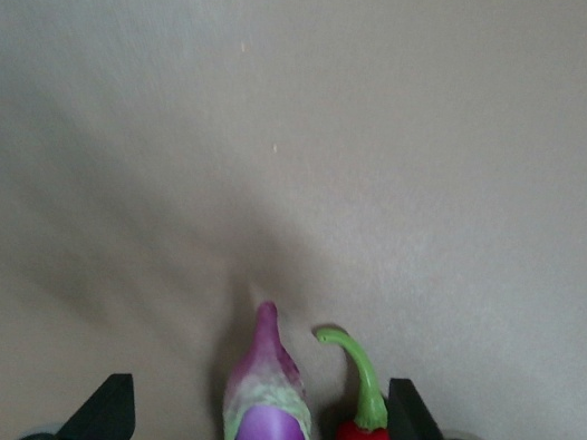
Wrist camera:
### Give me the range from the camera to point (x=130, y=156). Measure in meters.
0.180 meters from the camera.

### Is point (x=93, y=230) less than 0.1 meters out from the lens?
Nope.

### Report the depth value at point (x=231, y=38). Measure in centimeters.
I'd estimate 17.9 centimeters.

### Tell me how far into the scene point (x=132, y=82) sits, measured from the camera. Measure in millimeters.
Roughly 177 millimeters from the viewpoint.

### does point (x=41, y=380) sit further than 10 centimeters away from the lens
Yep.

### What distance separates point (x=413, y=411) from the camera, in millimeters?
124 millimeters from the camera.

